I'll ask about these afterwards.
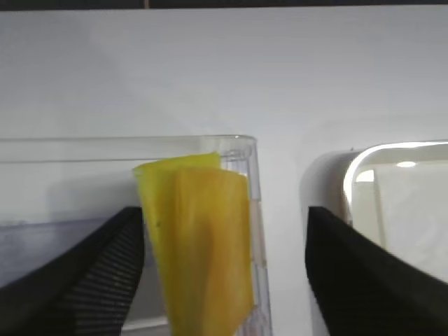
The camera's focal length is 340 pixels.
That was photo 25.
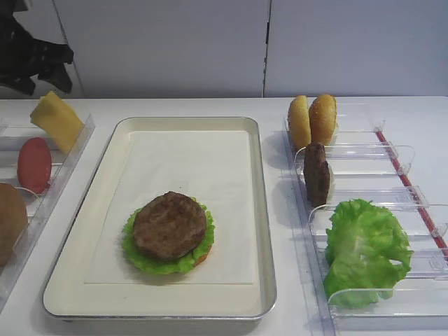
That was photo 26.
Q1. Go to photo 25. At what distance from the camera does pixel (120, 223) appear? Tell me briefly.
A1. About 10.1 centimetres.

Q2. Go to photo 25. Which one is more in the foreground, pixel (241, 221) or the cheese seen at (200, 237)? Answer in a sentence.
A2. The cheese seen at (200, 237) is the nearer one.

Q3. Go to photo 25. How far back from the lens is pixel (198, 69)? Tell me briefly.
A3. Roughly 24.3 centimetres.

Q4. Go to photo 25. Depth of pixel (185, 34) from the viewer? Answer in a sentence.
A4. It's 24.6 centimetres away.

